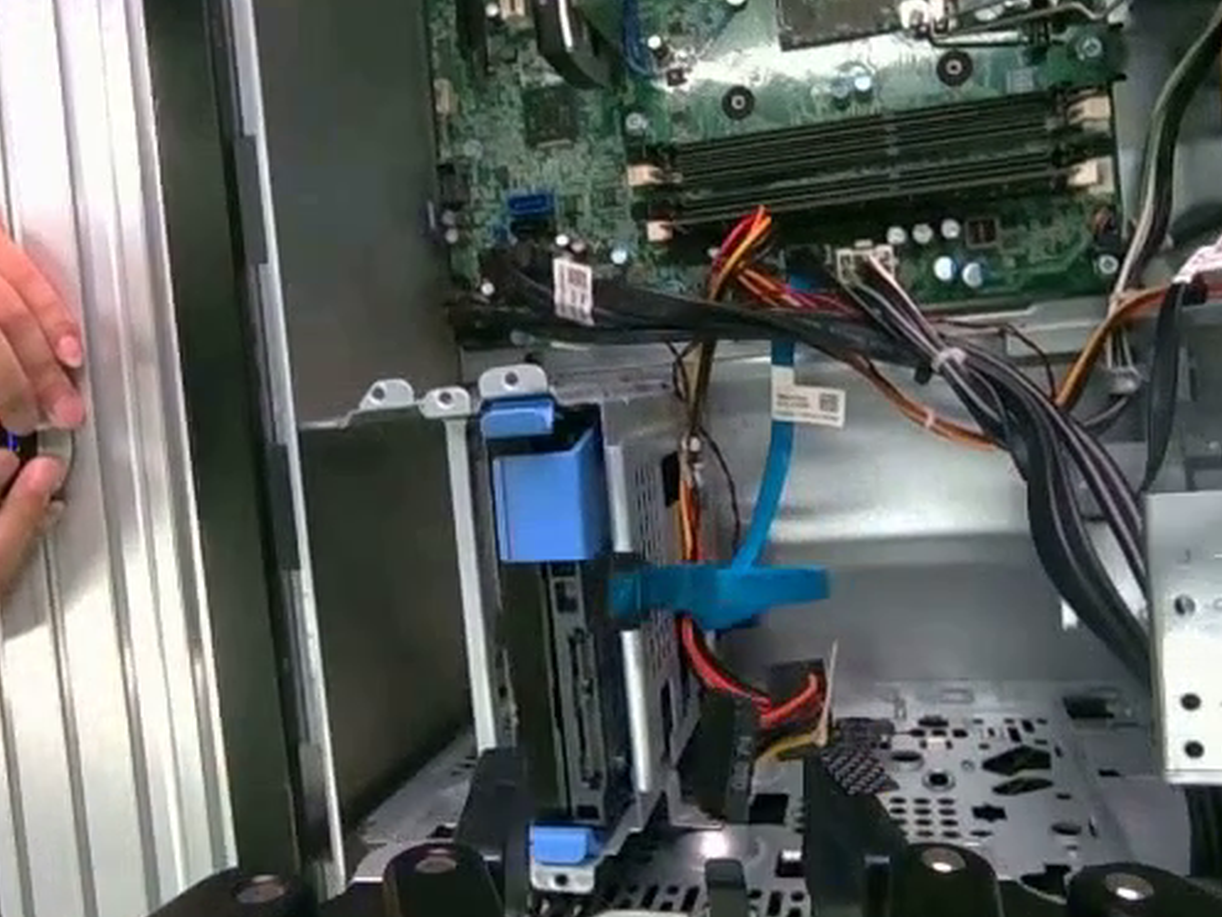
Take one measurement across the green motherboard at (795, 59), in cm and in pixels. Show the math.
Real span ≈ 25.1 cm
Edges: (432, 59), (1122, 59)
Apparent span = 1122 - 432 = 690 px
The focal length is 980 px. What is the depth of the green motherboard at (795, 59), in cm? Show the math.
Depth = focal length · real span / apparent span = 980 · 25.1 / 690 = 35.6 cm
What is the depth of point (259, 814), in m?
0.245
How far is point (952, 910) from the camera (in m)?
0.102
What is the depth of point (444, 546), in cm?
37.5
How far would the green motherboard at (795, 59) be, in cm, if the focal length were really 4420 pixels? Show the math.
Depth = focal length · real span / apparent span = 4420 · 25.1 / 690 = 160.8 cm
